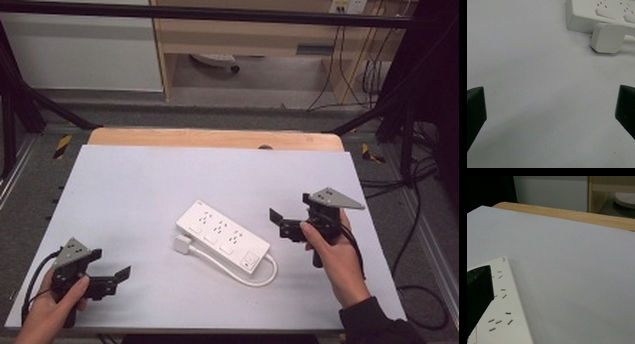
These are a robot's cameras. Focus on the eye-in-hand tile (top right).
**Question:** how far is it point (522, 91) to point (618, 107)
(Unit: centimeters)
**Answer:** 8.7 centimeters.

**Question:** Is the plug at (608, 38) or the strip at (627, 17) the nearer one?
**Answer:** The plug.

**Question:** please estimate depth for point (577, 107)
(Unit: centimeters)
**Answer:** 15.3 centimeters.

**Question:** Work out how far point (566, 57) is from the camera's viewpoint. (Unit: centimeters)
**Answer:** 19.1 centimeters.

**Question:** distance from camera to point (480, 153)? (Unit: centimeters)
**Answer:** 10.8 centimeters.

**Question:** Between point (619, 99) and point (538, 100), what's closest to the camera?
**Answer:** Point (619, 99).

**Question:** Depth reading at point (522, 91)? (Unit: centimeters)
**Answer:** 14.8 centimeters.

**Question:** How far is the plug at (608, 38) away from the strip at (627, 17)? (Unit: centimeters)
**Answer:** 6.8 centimeters.

